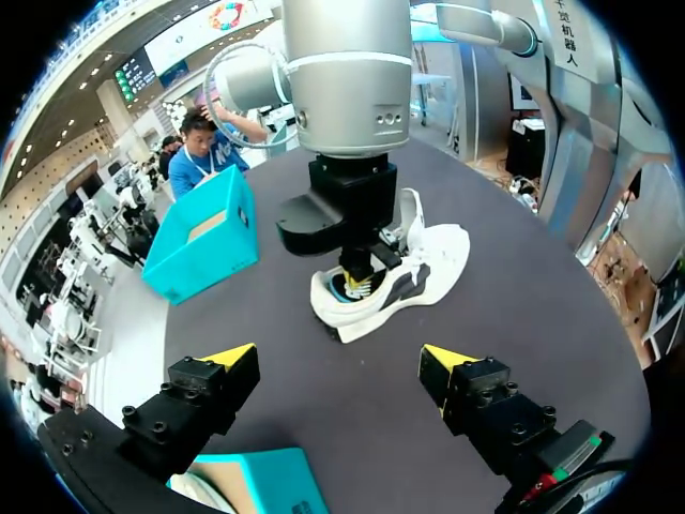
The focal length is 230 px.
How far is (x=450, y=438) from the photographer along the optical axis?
0.21m

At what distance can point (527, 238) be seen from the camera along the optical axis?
36.0 centimetres

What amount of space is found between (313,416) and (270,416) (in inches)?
2.92

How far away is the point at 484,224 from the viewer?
0.41m

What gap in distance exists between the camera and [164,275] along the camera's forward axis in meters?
0.43

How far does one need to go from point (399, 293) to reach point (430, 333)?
8.6cm

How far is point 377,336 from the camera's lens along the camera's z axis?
33.9 cm

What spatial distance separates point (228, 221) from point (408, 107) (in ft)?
1.31

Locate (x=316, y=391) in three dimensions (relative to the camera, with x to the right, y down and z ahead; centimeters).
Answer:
(-3.7, 19.7, 30.6)

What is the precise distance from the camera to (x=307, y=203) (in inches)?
8.39

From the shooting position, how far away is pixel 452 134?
1.94 meters

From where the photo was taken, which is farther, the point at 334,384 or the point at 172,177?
the point at 172,177

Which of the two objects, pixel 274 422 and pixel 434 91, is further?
pixel 434 91

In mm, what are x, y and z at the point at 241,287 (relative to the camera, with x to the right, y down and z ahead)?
(-226, 57, 483)

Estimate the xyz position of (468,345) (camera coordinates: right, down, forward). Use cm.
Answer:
(19.3, 12.5, 28.7)

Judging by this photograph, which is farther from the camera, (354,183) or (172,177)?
(172,177)

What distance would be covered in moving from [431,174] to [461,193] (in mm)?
118

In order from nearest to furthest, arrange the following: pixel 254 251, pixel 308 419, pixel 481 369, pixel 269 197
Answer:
pixel 481 369
pixel 308 419
pixel 254 251
pixel 269 197

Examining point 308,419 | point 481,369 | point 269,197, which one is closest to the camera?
point 481,369

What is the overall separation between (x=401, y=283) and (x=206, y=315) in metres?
0.44

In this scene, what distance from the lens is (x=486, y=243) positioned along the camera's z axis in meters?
0.38

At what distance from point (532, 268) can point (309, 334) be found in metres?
0.44

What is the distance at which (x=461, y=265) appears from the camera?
13.11 inches
